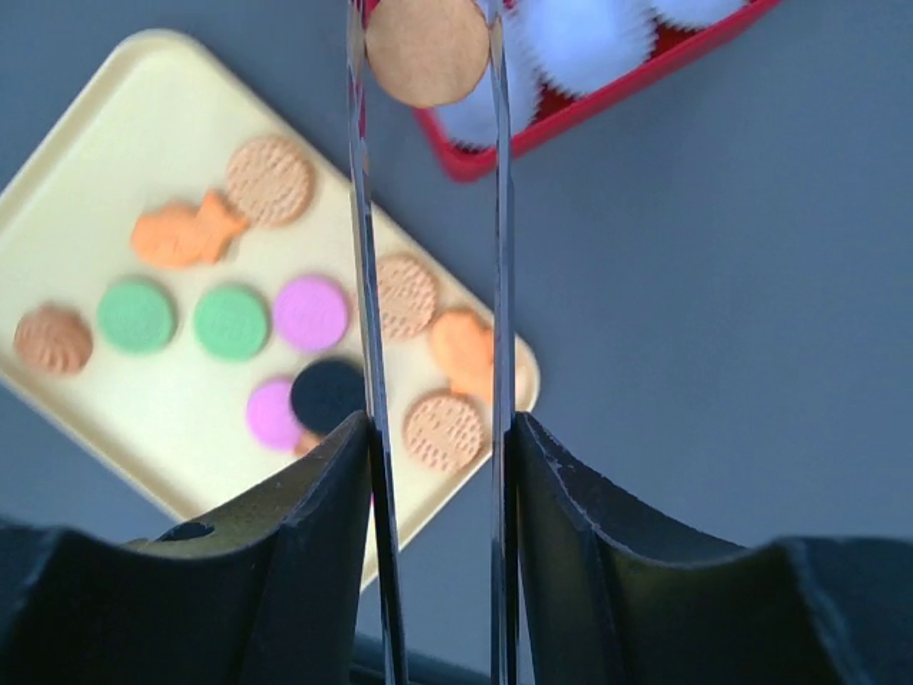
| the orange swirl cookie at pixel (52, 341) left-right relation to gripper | Left |
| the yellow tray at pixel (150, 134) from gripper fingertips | 10.9 inches |
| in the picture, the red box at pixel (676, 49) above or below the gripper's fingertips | Above |
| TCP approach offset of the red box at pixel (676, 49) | 7.6 inches |
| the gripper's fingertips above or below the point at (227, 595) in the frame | Above |
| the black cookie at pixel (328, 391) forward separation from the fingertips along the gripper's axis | 4.2 inches |
